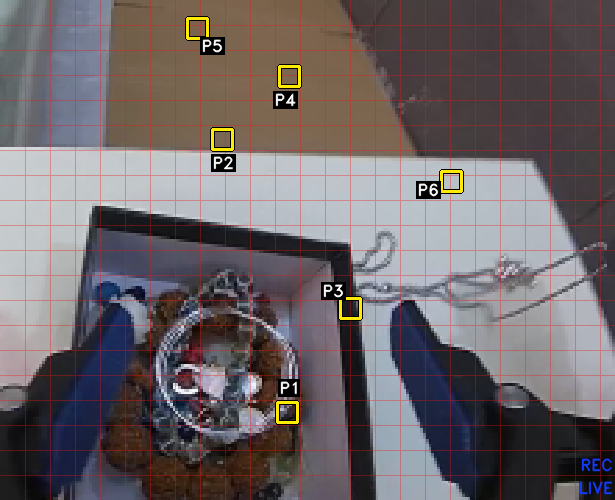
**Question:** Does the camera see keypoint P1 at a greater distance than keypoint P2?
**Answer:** Nope.

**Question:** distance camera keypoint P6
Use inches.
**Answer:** The camera is 13.3 inches from keypoint P6.

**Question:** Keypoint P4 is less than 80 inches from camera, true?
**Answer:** Yep.

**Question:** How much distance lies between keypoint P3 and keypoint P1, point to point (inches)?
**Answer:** About 2.0 inches.

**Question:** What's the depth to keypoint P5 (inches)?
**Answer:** Approximately 37.8 inches.

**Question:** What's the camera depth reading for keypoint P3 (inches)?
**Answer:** 7.2 inches from the camera.

